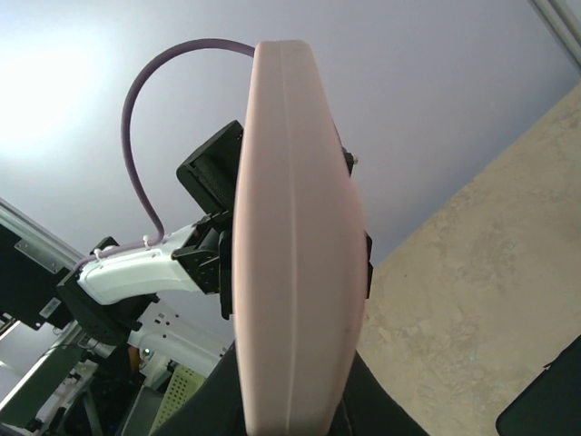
Looking at this photo, what's the depth of the spot at pixel (x=78, y=54)? A rough figure will do. Use a full sentence. Answer: Along the camera's viewing axis, the spot at pixel (x=78, y=54) is 66cm out.
Depth reading at the spot at pixel (x=363, y=144)? A rough figure will do. Use a full sentence. Answer: The camera sees the spot at pixel (x=363, y=144) at a depth of 73cm.
Who's farther from the camera here, the spot at pixel (x=527, y=322) or the spot at pixel (x=177, y=18)? Use a full sentence. Answer: When the spot at pixel (x=527, y=322) and the spot at pixel (x=177, y=18) are compared by camera distance, the farther is the spot at pixel (x=177, y=18).
